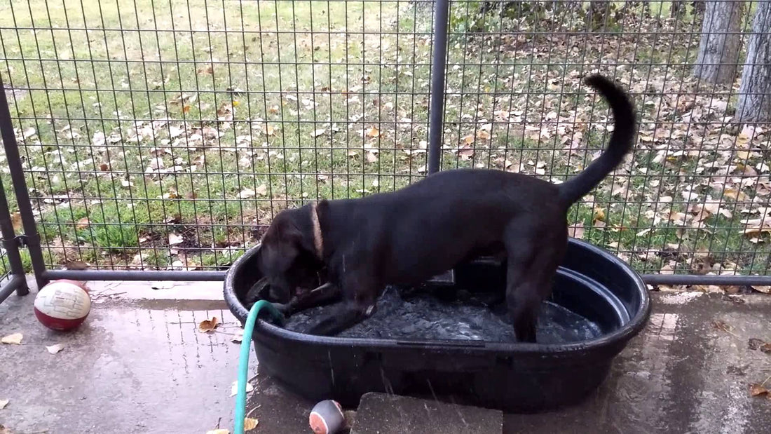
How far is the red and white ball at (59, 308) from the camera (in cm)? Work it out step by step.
Opposite edges: (33, 305), (91, 305)
Real size ≈ 29.1 cm
Size in the image = 91 − 33 = 58 px
Focal length ≈ 620 px
Distance = focal length × real size / size in the image = 620 × 29.1 / 58 = 311.1 cm
